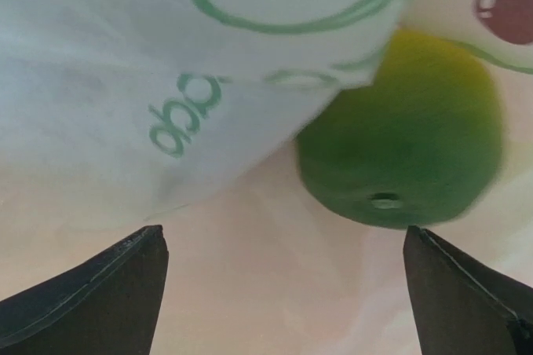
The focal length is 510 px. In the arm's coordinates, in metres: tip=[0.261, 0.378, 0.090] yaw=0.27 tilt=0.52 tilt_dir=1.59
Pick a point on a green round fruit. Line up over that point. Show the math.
Green round fruit: pixel (403, 140)
Going straight down, the gripper lands at: (272, 160)
Error right in the picture ≈ 0.041 m
Error up in the picture ≈ 0.019 m
Picture right, in the arm's axes = (cos(yaw), sin(yaw)) = (cos(0.27), sin(0.27)) = (0.964, 0.267)
Picture up, in the arm's axes = (-sin(yaw), cos(yaw)) = (-0.267, 0.964)
Move = error right × picture right + error up × picture up = 0.041 × (0.964, 0.267) + 0.019 × (-0.267, 0.964) = (0.034, 0.029) m
New position = tip + move = (0.261, 0.378) + (0.034, 0.029) = (0.295, 0.407) m
Length of the move = √(0.034² + 0.029²) = 0.045 m
Already lined up (within 0.02 m)? 0.045 ≥ 0.02, so no
